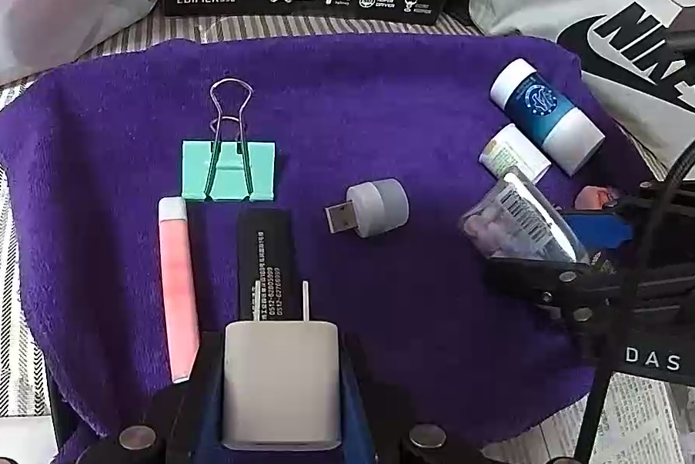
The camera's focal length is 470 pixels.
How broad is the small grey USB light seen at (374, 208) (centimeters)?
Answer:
2.3 cm
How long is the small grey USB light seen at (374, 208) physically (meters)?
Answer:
0.036 m
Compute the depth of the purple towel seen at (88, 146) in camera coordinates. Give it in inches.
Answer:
8.1 in
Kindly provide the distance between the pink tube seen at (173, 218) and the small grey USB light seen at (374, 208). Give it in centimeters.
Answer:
8.4 cm
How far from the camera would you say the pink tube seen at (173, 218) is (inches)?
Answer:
7.4 in
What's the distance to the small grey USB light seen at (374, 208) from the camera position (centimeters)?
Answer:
19.8 cm
